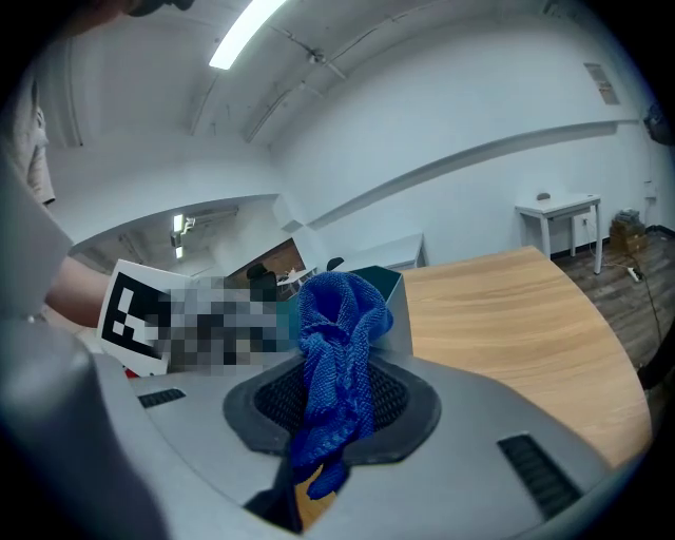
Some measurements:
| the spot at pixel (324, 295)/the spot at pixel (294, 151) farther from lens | spot at pixel (294, 151) |
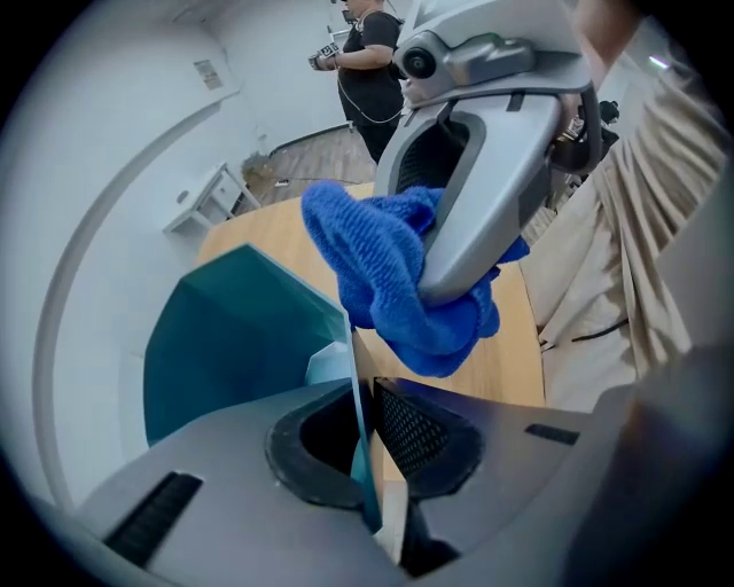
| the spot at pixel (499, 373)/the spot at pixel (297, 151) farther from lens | spot at pixel (297, 151) |
